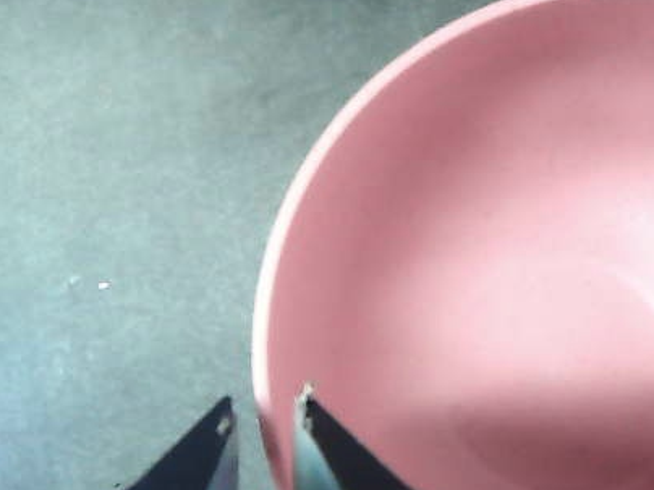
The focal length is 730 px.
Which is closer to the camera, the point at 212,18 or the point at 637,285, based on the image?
the point at 637,285

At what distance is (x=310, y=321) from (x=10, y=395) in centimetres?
12.1

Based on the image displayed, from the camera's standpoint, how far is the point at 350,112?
0.148m

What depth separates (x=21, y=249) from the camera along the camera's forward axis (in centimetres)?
23.0

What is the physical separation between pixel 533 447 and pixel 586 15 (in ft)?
0.370

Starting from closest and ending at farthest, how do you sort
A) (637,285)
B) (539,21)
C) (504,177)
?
(539,21), (504,177), (637,285)

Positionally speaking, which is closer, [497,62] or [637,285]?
[497,62]

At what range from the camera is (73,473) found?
21.8 cm

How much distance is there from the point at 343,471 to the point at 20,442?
0.157 metres

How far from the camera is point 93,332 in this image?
0.740 feet

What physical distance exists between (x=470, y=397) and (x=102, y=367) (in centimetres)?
11.2

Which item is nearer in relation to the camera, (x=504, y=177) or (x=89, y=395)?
(x=504, y=177)

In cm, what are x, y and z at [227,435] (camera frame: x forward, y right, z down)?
(11.0, -1.5, 2.9)

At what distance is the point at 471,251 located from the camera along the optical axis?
0.201 meters

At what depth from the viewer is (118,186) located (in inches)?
9.23

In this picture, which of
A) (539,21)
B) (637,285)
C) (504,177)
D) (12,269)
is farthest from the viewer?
(12,269)

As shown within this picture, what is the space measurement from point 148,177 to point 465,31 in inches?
4.88

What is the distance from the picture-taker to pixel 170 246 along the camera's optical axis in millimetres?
231

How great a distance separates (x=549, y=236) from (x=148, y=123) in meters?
0.130

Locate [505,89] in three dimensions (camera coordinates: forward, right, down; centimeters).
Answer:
(16.5, 3.9, -3.4)

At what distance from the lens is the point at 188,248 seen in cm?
23.1

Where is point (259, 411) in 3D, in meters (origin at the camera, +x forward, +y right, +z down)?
(0.131, -0.012, 0.030)

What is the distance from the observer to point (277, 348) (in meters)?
0.140
